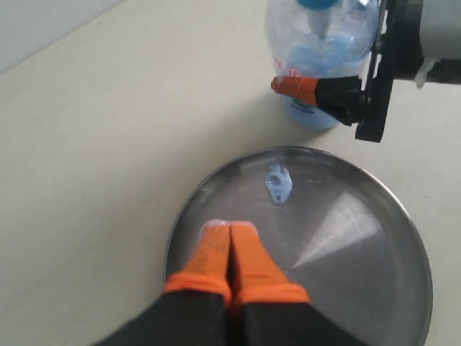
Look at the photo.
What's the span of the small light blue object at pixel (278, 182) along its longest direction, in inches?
1.7
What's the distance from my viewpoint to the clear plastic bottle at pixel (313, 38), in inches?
10.5
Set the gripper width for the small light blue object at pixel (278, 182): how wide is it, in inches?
1.2
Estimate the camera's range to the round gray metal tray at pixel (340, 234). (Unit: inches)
14.8
